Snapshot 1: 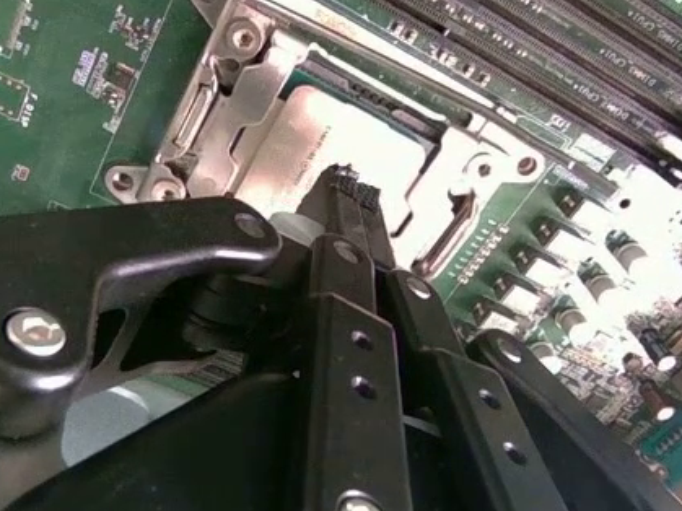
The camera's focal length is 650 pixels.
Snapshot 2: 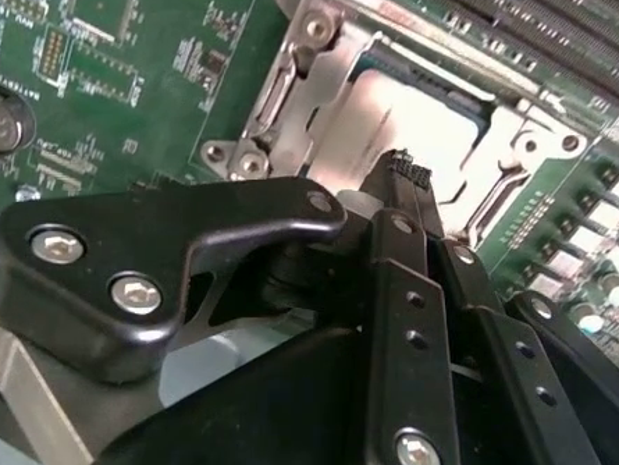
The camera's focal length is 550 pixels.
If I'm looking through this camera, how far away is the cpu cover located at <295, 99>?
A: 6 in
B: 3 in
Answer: A
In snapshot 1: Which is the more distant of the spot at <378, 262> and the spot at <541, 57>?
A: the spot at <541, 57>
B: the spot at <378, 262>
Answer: A
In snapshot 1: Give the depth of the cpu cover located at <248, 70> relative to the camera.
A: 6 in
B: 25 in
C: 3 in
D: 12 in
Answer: A
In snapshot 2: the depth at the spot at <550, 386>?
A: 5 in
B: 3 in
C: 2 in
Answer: B
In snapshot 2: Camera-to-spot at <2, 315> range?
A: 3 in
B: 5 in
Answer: A
